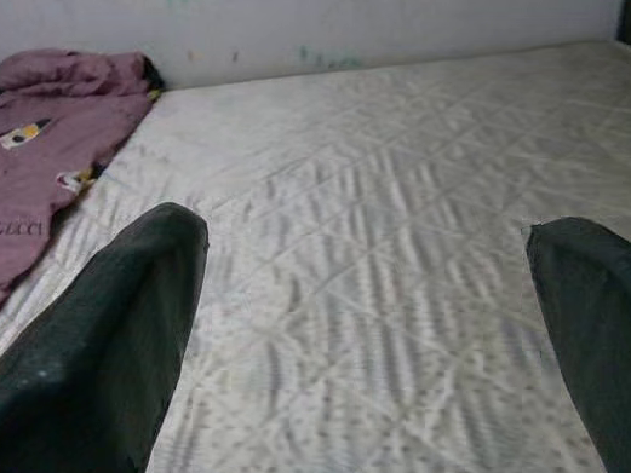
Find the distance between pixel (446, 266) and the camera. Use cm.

63.9

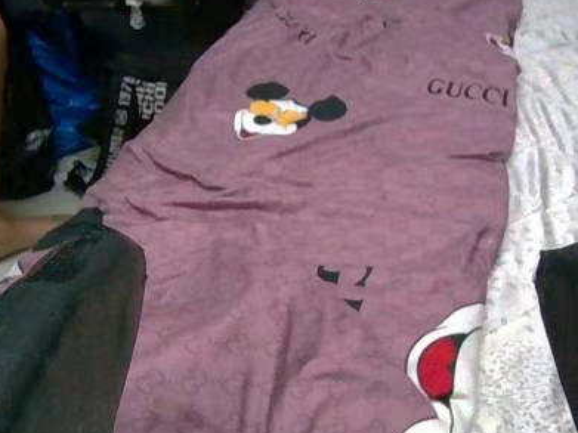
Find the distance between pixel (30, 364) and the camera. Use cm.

6.2

